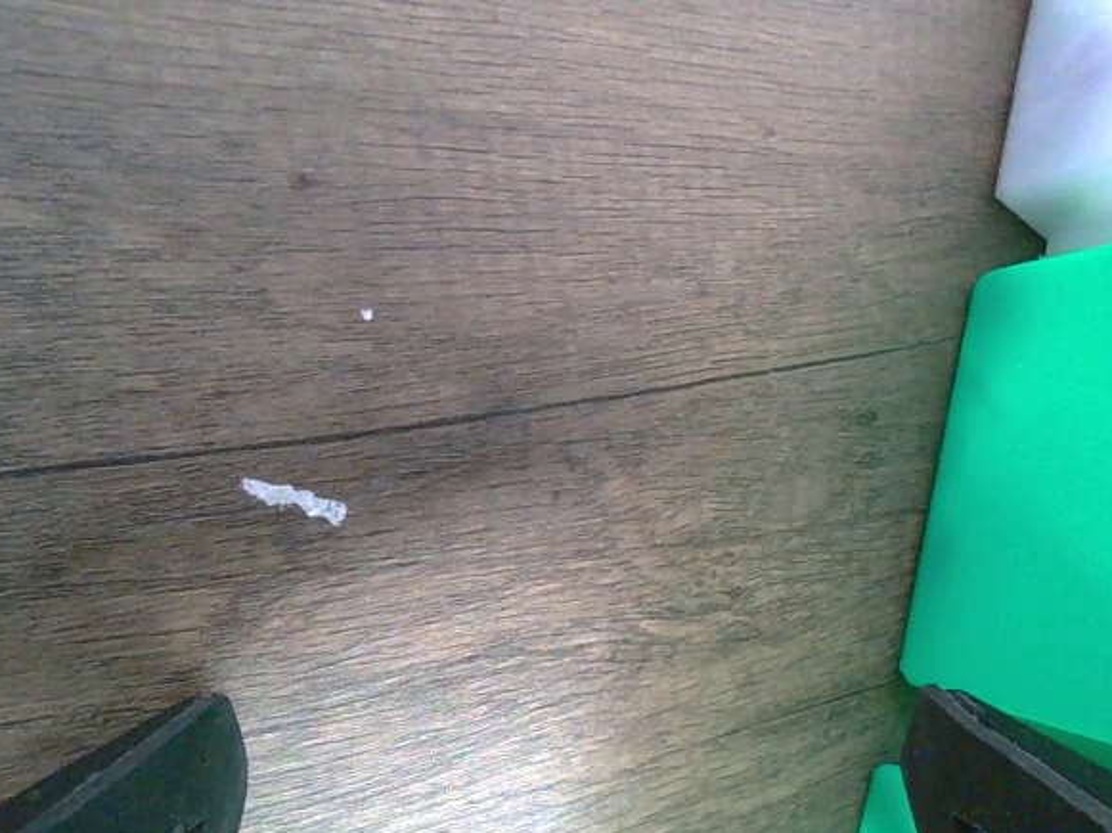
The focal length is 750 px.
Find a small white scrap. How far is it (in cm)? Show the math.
Position in the image: (293, 496)
Edge pixels: (242, 484), (345, 515)
Size in pixels = √((345 − 242)² + (515 − 484)²) = 108 px
Actual size ≈ 1.5 cm
Distance = focal length × actual size / size in pixels = 750 × 1.5 / 108 = 10.4 cm
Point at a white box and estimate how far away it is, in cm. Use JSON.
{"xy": [1099, 96], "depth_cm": 17.4}
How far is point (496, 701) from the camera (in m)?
0.123
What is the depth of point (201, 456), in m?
0.101
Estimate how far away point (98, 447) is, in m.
0.095
